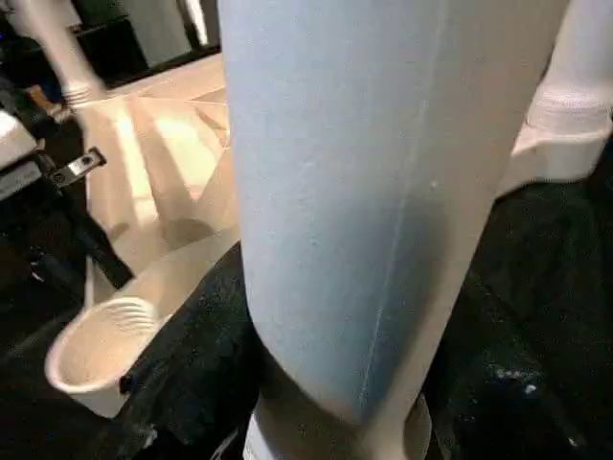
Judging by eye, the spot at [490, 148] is 0.055 m from the camera.
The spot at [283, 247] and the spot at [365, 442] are 0.050 m apart.
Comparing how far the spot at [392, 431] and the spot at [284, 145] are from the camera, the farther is the spot at [392, 431].
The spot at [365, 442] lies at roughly 0.082 m from the camera.
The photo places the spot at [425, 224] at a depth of 0.058 m.
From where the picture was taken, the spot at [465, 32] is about 0.044 m away.
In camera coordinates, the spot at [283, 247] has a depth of 0.064 m.
